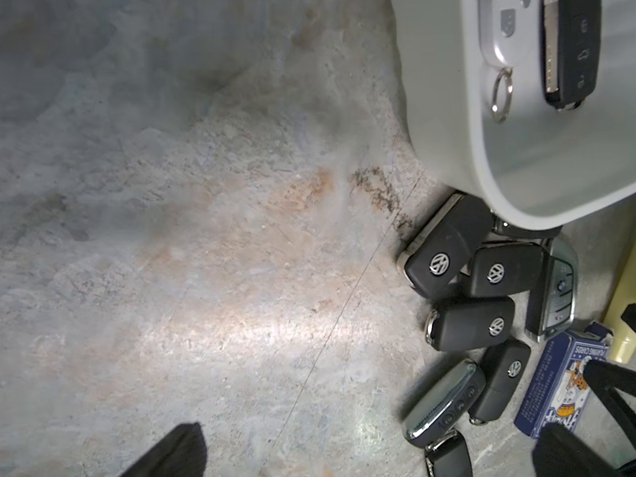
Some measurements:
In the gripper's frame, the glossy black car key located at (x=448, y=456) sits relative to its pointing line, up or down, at 15.3 centimeters down.
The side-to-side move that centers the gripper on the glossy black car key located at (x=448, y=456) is 6.0 centimeters right.
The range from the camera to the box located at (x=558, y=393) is 28.3 centimeters.
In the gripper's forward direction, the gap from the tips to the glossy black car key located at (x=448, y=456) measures 9.4 centimeters.
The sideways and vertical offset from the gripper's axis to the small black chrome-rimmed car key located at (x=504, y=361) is 10.0 centimeters right and 9.3 centimeters down.
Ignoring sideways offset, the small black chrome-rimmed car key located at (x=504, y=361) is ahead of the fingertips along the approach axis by 12.1 centimeters.
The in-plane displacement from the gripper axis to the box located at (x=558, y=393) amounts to 16.1 centimeters right and 14.3 centimeters down.
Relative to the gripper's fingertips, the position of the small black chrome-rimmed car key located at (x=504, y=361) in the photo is higher.
